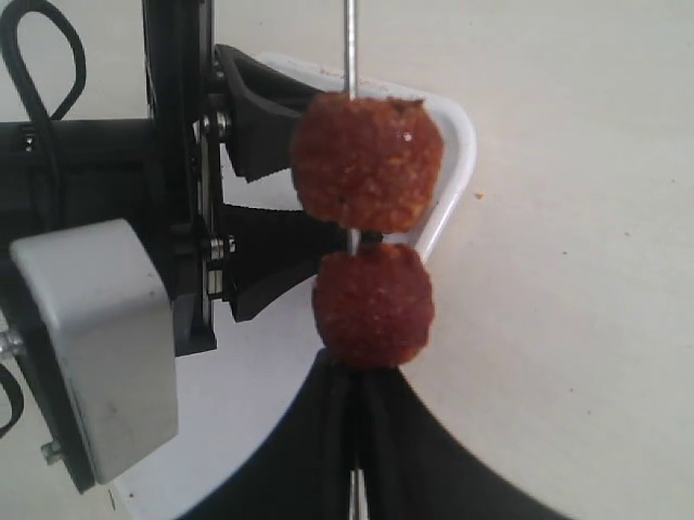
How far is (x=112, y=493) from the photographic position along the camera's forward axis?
315 millimetres

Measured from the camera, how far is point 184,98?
0.144 meters

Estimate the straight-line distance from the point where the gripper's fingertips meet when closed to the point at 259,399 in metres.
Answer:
0.154

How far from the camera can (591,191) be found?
0.628 feet

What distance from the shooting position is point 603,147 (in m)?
0.193

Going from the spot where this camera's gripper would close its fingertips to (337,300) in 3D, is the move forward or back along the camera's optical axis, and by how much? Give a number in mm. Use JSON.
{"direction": "back", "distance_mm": 21}

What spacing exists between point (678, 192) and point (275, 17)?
25.8 centimetres

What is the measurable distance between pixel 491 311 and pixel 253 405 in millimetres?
129

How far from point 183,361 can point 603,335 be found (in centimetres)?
22.0

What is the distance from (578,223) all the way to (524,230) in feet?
0.063

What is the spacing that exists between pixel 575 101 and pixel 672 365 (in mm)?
100

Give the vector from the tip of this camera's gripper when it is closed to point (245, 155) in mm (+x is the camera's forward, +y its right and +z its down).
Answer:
(37, -31, -58)

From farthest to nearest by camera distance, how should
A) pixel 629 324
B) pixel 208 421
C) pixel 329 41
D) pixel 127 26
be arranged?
pixel 127 26, pixel 329 41, pixel 208 421, pixel 629 324

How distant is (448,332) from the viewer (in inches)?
8.30

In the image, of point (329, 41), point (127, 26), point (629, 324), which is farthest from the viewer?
point (127, 26)

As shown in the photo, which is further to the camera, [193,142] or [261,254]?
[261,254]

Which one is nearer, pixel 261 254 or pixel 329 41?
pixel 261 254

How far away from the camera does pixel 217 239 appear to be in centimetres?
16.7

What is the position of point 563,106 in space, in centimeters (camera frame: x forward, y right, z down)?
(20.6, 8.3, -5.1)

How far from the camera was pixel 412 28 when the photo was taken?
0.872 feet

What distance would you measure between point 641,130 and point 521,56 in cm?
6.1

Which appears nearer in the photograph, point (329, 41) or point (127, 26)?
point (329, 41)

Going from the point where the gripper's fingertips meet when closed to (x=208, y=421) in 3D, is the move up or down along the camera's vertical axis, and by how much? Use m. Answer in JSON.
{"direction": "down", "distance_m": 0.061}

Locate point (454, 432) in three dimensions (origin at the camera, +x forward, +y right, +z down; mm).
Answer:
(199, 40, 72)

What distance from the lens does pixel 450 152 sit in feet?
0.747

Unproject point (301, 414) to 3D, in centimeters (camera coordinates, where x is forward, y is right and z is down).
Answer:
(8.8, -0.7, 2.9)

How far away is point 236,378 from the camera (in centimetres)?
27.4
